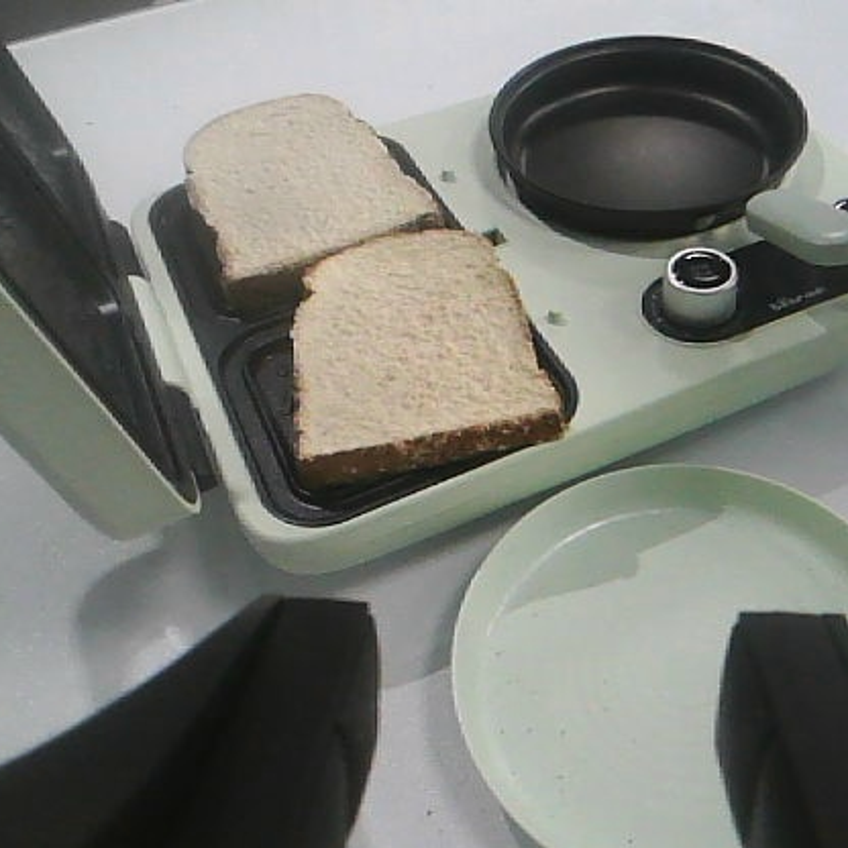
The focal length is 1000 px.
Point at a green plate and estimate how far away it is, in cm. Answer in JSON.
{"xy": [602, 606], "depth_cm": 41.6}
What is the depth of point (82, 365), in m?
0.298
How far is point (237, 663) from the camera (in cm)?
9.8
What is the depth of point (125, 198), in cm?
61.7
